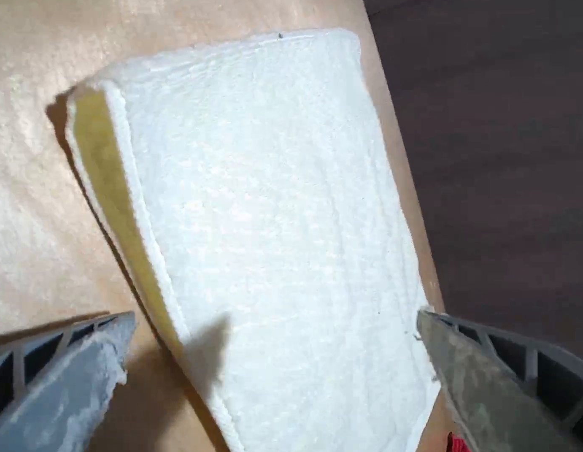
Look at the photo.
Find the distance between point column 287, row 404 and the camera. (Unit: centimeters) I'd estimate 18.9 cm.
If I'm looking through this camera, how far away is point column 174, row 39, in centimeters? Its depth is about 16.9 cm.
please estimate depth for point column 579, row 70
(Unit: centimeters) Depth: 82.0 cm.
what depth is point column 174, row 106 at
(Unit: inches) Somewhere near 5.6 in.
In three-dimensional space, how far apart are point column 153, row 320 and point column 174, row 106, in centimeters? roughly 7.5 cm
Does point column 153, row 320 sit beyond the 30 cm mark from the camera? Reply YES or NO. NO
